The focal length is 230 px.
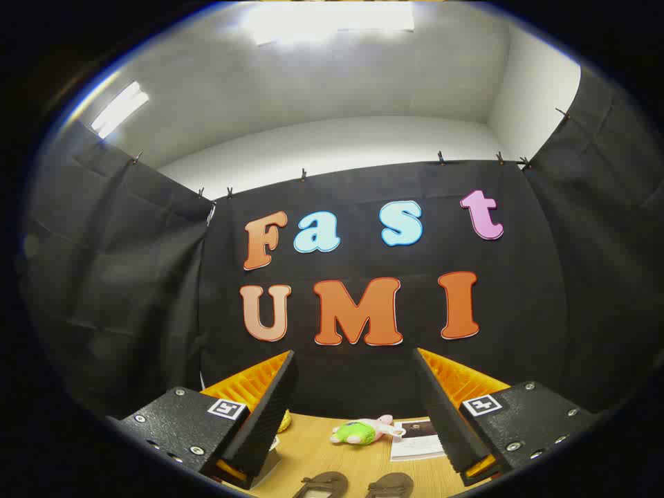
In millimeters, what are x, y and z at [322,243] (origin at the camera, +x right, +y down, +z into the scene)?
(-45, -32, 1069)

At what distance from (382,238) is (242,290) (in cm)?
75.1

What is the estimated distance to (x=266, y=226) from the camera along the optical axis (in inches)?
48.45

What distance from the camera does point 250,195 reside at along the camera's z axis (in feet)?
4.661

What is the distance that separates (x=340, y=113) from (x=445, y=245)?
231.1cm

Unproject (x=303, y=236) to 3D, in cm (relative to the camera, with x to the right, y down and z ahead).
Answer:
(-14.0, -7.3, 111.8)

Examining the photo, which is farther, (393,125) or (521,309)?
(393,125)

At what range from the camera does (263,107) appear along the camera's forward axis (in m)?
2.053

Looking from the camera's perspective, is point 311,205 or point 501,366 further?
point 311,205

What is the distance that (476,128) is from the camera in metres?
2.040

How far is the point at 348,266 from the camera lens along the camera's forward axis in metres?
0.980

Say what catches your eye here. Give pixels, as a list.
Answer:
- printed leaflet (417, 438)

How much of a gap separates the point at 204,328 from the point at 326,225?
2.967ft

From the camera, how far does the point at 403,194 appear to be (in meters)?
1.098

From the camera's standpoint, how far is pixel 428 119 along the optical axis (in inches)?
85.80

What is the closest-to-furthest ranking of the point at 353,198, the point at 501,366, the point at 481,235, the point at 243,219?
the point at 501,366
the point at 481,235
the point at 353,198
the point at 243,219

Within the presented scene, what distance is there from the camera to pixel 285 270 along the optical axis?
3.486 feet

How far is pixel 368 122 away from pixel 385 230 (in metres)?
2.014
